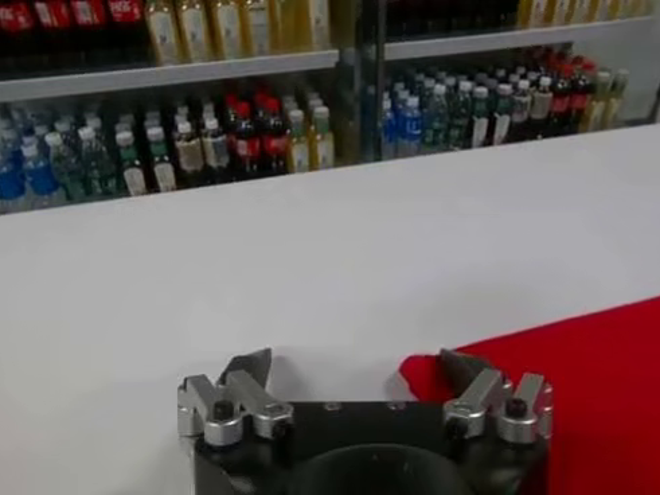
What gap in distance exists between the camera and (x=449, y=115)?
1289 mm

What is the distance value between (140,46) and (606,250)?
3.252 ft

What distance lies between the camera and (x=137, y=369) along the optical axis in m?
0.234

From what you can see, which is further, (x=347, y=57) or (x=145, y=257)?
(x=347, y=57)

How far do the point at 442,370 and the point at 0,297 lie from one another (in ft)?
0.901

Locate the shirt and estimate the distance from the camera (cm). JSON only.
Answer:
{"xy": [651, 390], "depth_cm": 21.8}

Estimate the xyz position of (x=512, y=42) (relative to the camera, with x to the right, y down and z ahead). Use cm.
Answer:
(49.2, -55.1, 118.3)

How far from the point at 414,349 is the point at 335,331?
0.046m

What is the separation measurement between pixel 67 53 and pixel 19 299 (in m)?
0.852

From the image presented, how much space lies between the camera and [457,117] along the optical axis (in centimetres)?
129.6

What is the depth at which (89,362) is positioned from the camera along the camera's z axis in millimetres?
238

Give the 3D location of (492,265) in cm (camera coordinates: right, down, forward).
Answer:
(11.4, 1.3, 30.9)

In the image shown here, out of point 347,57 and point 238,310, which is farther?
point 347,57

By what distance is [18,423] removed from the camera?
0.209m

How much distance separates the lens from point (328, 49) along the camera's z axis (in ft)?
3.516

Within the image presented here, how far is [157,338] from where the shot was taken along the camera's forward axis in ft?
0.826

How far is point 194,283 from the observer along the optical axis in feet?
0.947

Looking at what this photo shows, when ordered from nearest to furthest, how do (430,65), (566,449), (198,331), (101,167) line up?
(566,449) < (198,331) < (101,167) < (430,65)
